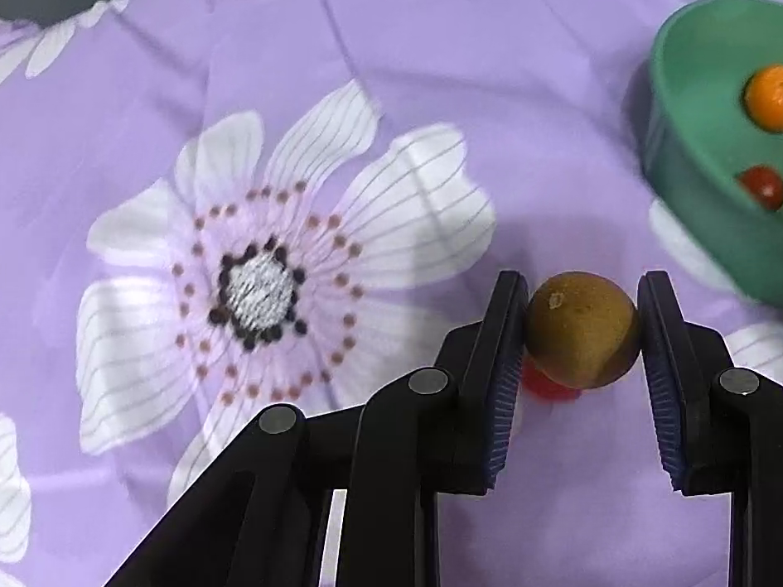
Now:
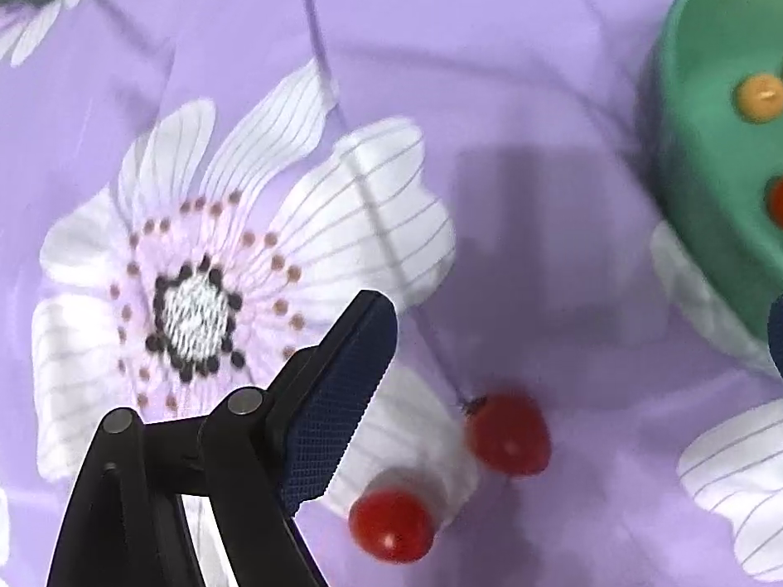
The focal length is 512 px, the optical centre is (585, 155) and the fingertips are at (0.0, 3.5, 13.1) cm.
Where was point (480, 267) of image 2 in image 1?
[513, 238]
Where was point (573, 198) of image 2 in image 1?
[585, 186]
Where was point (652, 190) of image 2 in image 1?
[647, 179]
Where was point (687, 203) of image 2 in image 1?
[680, 186]
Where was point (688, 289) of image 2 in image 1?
[682, 250]
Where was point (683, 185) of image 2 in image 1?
[676, 173]
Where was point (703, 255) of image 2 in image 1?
[695, 224]
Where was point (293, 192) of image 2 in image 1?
[355, 182]
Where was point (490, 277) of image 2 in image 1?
[524, 247]
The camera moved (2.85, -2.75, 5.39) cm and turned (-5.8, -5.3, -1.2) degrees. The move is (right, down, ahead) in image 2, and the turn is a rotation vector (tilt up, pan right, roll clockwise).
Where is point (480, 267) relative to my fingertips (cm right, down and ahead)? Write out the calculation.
Match in image 1: (513, 238)
Lens distortion: small
Corrected for the turn = (513, 238) rotated by (5.8, 5.3, 1.2) degrees = (560, 184)
Shift in y = 184 - 267 = -83 px
Pixels from centre = 184 - 155 = 29 px
Depth = (focal length * move down - pixels from centre * move ahead) / shift = (512 * (-2.75) - 29 * 5.39) / (-83) = (-1408 - 156.31) / (-83) = -1564.31 / (-83) = 18.8 cm
Right of the camera ≈ -4.0 cm
Down from the camera ≈ 4.3 cm
Offset = (right, down, depth) - fingertips = (-4.0, 4.3, 18.8) - (0.0, 3.5, 13.1) = (-4.0, 0.8, 5.7) cm
If I closed now, would that point be between the fingertips? no
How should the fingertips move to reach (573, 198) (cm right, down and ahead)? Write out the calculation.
Match in image 1: (585, 186)
Lens distortion: small
Corrected for the turn = (585, 186) rotated by (5.8, 5.3, 1.2) degrees = (632, 135)
Shift in y = 135 - 198 = -63 px
Pixels from centre = 135 - 155 = -20 px
Depth = (focal length * move down - pixels from centre * move ahead) / shift = (512 * (-2.75) - (-20) * 5.39) / (-63) = (-1408 - (-107.8)) / (-63) = -1300.2 / (-63) = 20.6 cm
Right of the camera = (x - centre x) * depth / focal length = (573 - 585) * 20.6 / 512 = -0.5 cm
Down from the camera = (y - centre y) * depth / focal length = (198 - 155) * 20.6 / 512 = 1.7 cm
Offset = (right, down, depth) - fingertips = (-0.5, 1.7, 20.6) - (0.0, 3.5, 13.1) = (-0.5, -1.8, 7.5) cm
If I closed now, would that point be between the fingertips? no
